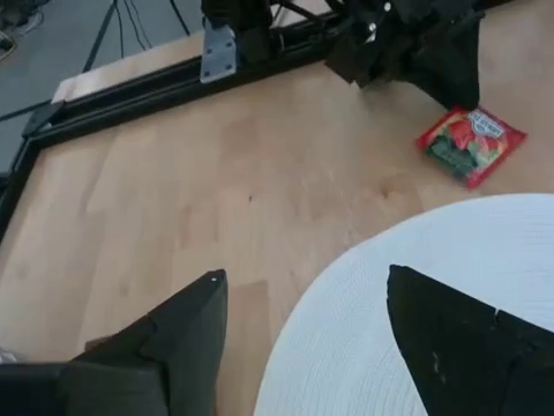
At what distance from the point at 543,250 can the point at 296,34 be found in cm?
36.3

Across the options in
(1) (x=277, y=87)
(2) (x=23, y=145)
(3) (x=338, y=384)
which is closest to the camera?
(3) (x=338, y=384)

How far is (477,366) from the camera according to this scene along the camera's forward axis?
6.6 cm

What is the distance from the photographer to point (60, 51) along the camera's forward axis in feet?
9.247

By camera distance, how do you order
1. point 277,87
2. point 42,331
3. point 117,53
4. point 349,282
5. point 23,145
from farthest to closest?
point 117,53, point 23,145, point 277,87, point 42,331, point 349,282

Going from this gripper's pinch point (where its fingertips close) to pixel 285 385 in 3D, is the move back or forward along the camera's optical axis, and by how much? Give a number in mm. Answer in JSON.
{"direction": "forward", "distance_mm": 154}

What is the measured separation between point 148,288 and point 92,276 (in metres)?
0.074

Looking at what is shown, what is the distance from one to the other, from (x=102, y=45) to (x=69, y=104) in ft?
8.332

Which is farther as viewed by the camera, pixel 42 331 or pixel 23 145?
pixel 23 145

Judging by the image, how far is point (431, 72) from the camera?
315 millimetres

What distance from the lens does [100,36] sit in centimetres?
268.7

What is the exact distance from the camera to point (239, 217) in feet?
1.191

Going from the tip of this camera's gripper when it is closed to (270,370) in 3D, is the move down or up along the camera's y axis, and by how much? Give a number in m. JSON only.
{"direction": "down", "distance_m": 0.099}

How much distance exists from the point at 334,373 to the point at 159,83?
0.441 m

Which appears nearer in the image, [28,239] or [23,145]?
[28,239]

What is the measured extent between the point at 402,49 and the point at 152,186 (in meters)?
0.291

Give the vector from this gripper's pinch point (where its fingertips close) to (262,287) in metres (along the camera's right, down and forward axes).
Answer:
(-0.020, 0.046, 0.205)

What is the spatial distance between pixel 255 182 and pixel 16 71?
10.980 ft

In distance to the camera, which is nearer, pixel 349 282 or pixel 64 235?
pixel 349 282

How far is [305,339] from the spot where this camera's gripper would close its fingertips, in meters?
0.186

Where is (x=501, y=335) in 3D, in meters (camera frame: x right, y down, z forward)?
(0.038, 0.022, 0.064)

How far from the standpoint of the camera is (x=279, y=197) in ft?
1.189

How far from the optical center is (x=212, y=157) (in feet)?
1.389

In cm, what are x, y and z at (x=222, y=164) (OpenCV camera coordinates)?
(-6.0, -4.7, 41.1)

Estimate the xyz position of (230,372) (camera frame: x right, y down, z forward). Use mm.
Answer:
(-36, 125, 281)

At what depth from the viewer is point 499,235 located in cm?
27.9

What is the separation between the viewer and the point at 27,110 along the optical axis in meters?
2.435
